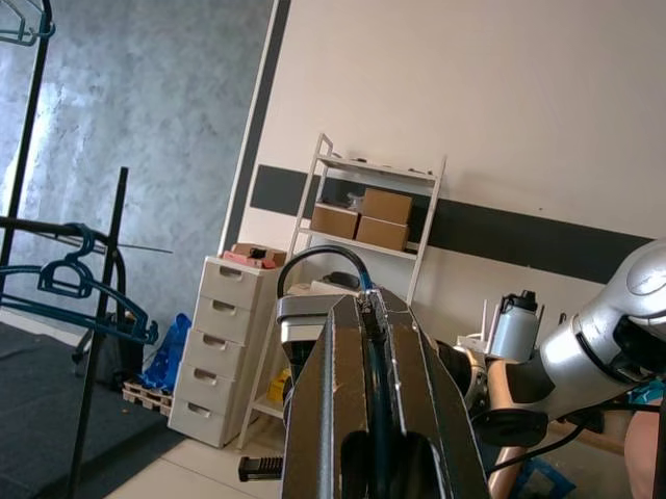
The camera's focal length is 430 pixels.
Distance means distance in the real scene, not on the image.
What's the spatial distance between point (411, 357) and point (415, 426)? No need to be exact.
14 mm.
How far is point (362, 347) from where the picture was taken? No need to be exact.
78 mm.
Which one is less deep in the scene, point (386, 363) or point (340, 233)?
Point (386, 363).
Work out how far point (514, 396) is from the camera's viewpoint. No need to be exact.
352 mm.
